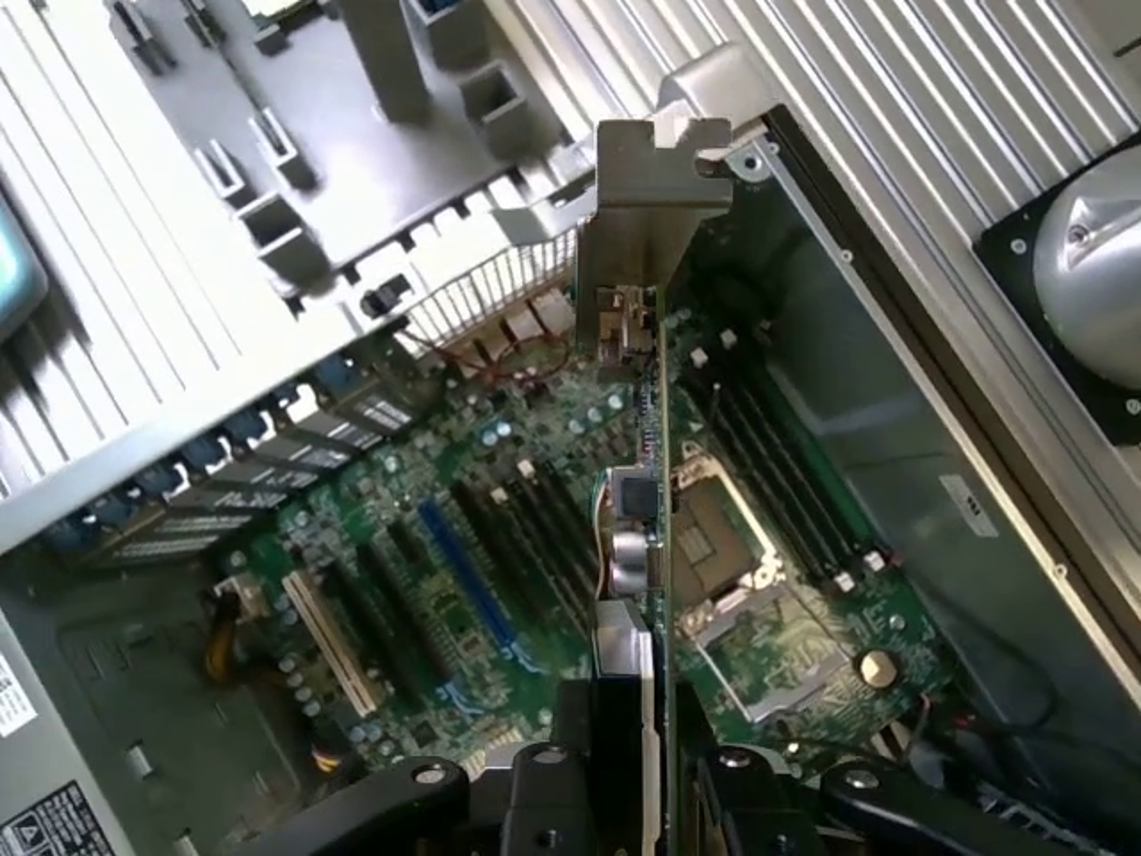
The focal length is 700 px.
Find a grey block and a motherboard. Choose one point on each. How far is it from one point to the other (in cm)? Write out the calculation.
Grey block: at (496, 107), depth ≈ 42.4 cm
Motherboard: at (418, 596), depth ≈ 39.4 cm
Gap across the image ≈ 29.3 cm
Depth gap = 42.4 - 39.4 = 3.0 cm
Distance = sqrt(gap across the image^2 + depth gap^2) = sqrt(29.3^2 + 3.0^2) = 29.5 cm
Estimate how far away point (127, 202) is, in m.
0.44
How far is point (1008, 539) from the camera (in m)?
0.27
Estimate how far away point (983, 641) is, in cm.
35.3
